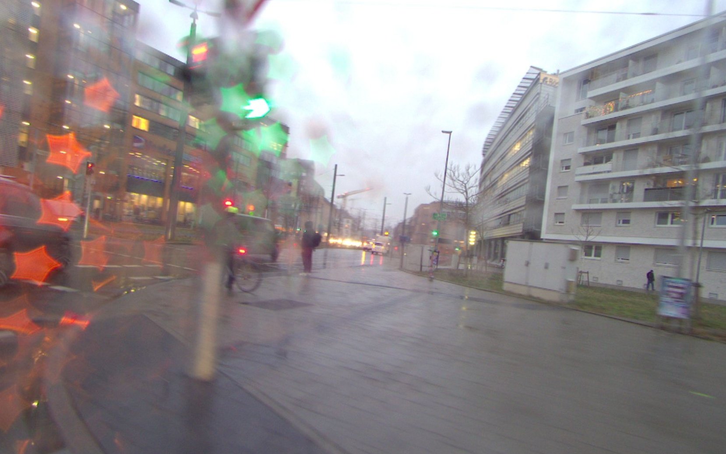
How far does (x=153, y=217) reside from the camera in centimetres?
6965

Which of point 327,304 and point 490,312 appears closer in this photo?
point 327,304

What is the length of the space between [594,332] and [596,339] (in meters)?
1.04

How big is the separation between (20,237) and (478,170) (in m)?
18.7

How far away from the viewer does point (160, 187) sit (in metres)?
70.6

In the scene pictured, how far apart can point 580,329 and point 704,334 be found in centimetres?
353

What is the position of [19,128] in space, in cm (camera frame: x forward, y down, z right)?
(4798, -1046, -3797)

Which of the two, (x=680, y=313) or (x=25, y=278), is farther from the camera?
(x=680, y=313)

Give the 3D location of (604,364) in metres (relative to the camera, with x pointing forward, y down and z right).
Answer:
(6.11, 1.89, 3.44)

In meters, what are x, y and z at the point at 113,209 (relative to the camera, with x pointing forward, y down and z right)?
(59.86, -2.34, -34.63)

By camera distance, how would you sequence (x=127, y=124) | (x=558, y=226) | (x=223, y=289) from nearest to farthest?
(x=223, y=289), (x=558, y=226), (x=127, y=124)

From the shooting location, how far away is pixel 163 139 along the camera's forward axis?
70056 mm

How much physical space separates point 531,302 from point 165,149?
69.7 m

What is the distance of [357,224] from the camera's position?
6591 cm

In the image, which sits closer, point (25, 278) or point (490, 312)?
point (25, 278)

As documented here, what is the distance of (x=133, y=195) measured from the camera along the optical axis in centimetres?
6639

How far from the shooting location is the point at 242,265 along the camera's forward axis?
9.68 m

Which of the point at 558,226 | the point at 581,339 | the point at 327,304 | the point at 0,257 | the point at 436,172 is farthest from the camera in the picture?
the point at 558,226

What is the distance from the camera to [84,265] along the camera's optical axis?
10885 millimetres

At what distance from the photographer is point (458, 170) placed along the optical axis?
21238 mm

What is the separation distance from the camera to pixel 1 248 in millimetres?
6658

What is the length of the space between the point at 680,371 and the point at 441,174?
1722 centimetres

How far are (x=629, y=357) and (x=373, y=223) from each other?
70.9 m
